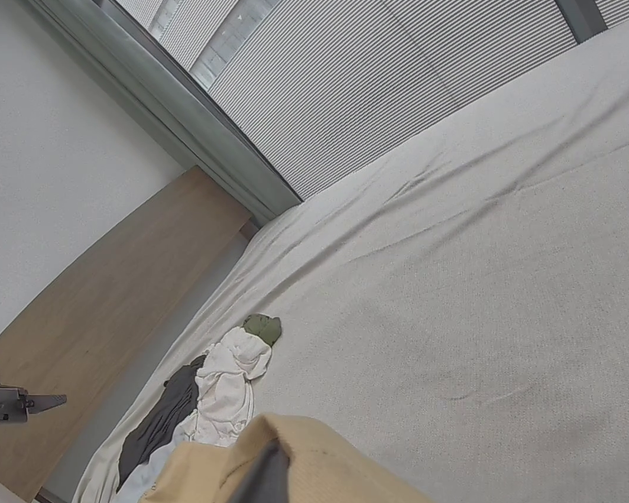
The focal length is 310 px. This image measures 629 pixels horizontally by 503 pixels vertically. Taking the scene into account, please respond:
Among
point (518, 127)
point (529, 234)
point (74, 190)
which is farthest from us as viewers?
point (74, 190)

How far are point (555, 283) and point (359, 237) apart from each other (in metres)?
0.434

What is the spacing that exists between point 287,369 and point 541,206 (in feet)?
1.436

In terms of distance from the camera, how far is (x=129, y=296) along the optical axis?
100.3 cm

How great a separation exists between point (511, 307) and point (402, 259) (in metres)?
0.217

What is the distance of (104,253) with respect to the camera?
100.2 centimetres

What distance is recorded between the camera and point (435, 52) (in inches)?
38.94

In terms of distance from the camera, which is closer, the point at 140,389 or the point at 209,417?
the point at 209,417

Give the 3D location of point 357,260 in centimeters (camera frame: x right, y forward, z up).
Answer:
(8.3, 58.9, -1.7)

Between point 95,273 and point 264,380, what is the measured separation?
2.810ft

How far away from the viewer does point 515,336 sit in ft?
0.826

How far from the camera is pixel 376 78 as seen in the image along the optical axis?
44.26 inches

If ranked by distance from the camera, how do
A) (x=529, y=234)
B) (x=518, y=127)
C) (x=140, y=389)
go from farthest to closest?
(x=140, y=389) > (x=518, y=127) > (x=529, y=234)

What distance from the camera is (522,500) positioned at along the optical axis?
144 millimetres

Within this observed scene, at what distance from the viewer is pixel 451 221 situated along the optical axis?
1.538ft

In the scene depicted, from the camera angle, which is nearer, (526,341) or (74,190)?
(526,341)

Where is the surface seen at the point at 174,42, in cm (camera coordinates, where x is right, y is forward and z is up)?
(-66.6, 127.2, 104.3)

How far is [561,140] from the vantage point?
409 mm

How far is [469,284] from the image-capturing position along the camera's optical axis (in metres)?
0.346

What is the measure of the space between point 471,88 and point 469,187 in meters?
0.773

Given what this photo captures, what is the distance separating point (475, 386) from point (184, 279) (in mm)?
1160

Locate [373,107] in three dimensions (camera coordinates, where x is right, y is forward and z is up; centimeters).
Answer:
(24.4, 119.3, 58.7)

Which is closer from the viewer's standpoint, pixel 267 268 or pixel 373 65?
pixel 267 268
